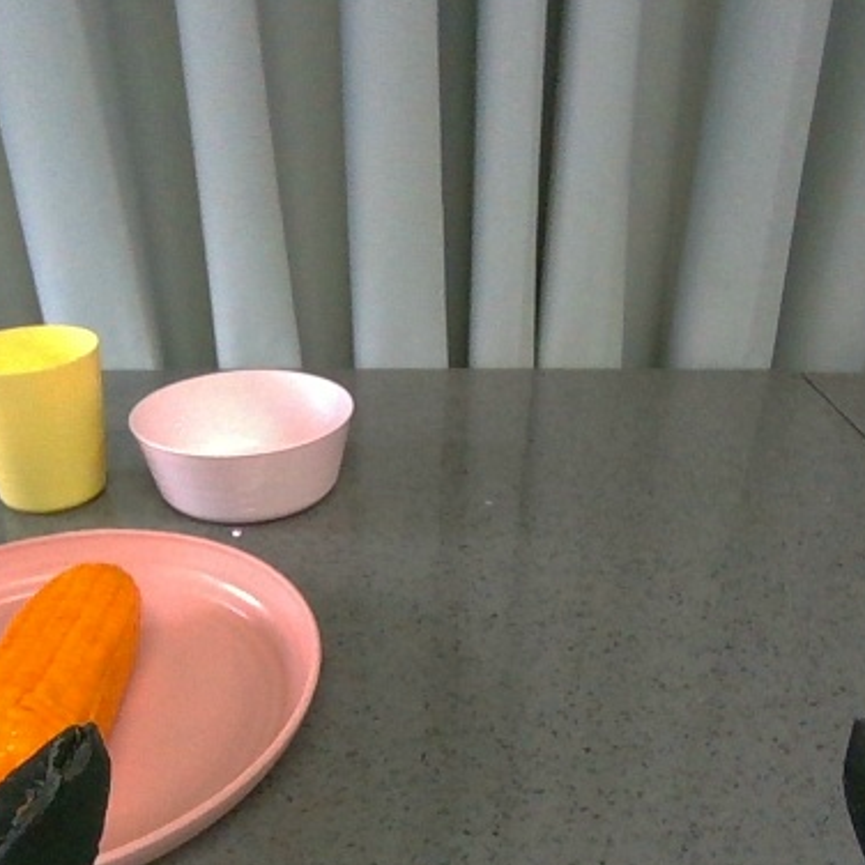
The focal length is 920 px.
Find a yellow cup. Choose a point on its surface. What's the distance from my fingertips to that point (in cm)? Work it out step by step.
Where the fingertips would meet: pixel (448, 743), depth ≈ 10.0 cm
Yellow cup: pixel (31, 387), depth ≈ 45.2 cm
Ahead = object depth - fingertip depth = 45.2 - 10.0 = 35.2 cm
Right of the fingertips ≈ -17.9 cm
Down from the fingertips ≈ -9.7 cm
Straight-line distance = √(ahead² + right² + down²) = √(35.2² + (-17.9)² + (-9.7)²) = 40.7 cm
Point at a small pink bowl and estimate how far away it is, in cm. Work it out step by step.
Position in the image: (249, 463)
Edge pixels: (141, 446), (343, 446)
Apparent span = 343 - 141 = 202 px
Physical span ≈ 10.4 cm
Depth = focal length × physical span / apparent span = 920 × 10.4 / 202 = 47.4 cm
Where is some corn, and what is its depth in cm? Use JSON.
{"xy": [56, 675], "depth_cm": 29.9}
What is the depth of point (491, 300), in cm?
67.8
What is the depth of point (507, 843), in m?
0.297
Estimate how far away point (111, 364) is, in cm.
70.6
